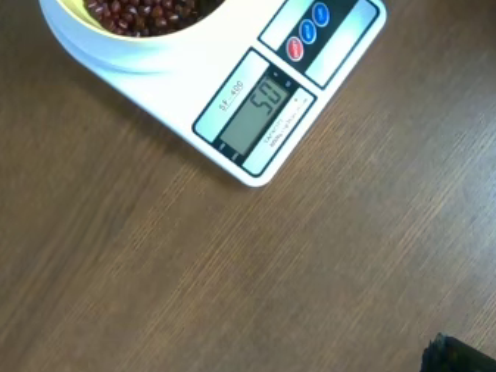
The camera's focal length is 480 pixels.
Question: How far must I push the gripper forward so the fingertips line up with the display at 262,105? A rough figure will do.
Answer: 0.23 metres

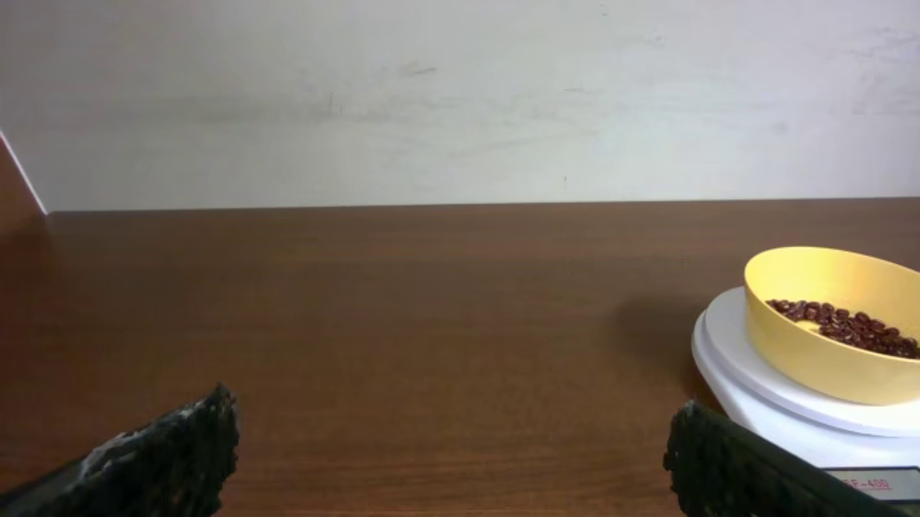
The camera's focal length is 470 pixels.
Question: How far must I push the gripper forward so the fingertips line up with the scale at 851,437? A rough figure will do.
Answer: 0.12 metres

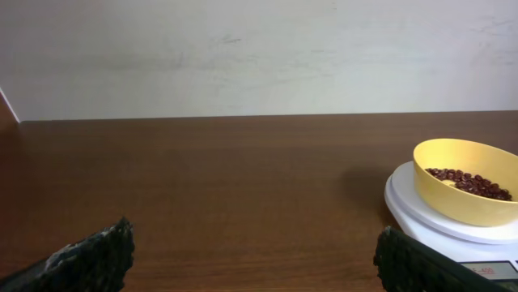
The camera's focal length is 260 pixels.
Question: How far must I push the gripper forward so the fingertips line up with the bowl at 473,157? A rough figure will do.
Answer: 0.22 metres

